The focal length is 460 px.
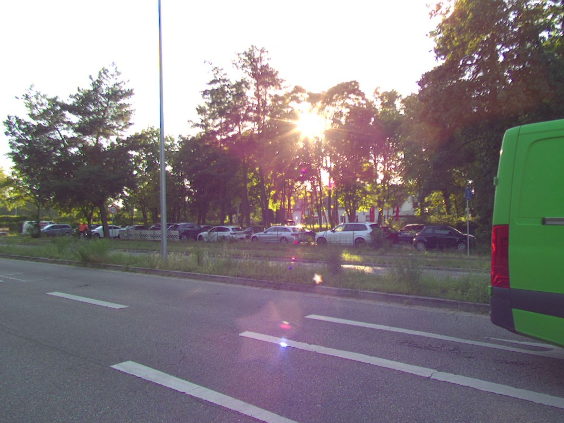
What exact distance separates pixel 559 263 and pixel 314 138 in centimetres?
4308

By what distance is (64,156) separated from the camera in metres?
37.2

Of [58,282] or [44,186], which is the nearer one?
[58,282]

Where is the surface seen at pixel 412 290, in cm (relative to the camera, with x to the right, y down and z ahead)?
(234, 138, 821)

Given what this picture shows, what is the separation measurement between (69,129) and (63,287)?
33700 millimetres

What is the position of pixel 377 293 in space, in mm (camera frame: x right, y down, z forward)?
(1762, 1467, 8414)

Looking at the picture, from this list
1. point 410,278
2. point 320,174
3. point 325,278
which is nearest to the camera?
point 410,278

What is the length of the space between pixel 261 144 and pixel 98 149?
51.5 ft

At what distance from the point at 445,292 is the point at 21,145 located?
38300 millimetres

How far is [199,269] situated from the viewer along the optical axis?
12.5 meters

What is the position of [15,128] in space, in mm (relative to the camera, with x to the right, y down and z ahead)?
(-20930, -6332, 36766)

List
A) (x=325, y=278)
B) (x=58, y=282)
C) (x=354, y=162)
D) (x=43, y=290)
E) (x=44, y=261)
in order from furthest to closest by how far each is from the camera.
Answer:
(x=354, y=162)
(x=44, y=261)
(x=58, y=282)
(x=43, y=290)
(x=325, y=278)

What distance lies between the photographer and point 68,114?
40193 millimetres

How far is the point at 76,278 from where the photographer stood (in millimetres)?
12747

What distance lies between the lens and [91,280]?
12.0 meters

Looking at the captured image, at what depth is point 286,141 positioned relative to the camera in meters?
47.9

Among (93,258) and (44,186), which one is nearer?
(93,258)

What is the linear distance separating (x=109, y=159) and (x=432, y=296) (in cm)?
3687

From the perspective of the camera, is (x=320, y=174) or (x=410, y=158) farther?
(x=320, y=174)

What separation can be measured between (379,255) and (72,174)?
30457 mm

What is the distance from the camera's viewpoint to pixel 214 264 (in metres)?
13.0

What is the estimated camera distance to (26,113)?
4056 centimetres

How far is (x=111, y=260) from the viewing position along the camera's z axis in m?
15.3
